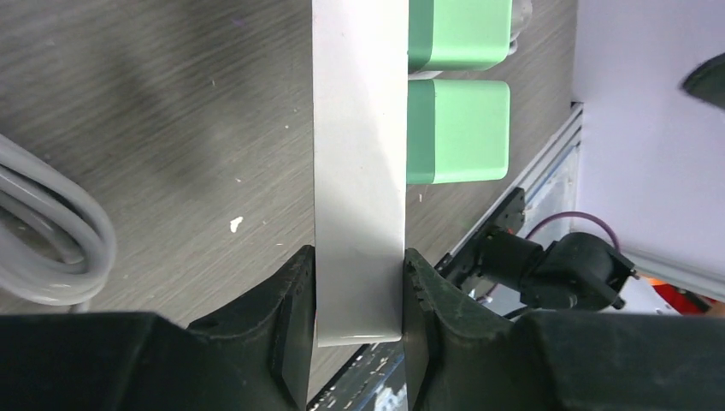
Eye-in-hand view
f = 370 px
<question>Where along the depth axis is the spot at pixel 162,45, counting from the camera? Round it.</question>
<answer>7 inches</answer>
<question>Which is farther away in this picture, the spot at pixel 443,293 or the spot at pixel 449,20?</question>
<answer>The spot at pixel 449,20</answer>
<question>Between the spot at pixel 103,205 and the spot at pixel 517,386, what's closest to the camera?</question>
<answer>The spot at pixel 517,386</answer>
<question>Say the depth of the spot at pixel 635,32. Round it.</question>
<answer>19 inches</answer>
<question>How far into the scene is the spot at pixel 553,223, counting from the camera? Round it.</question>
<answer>25 inches</answer>
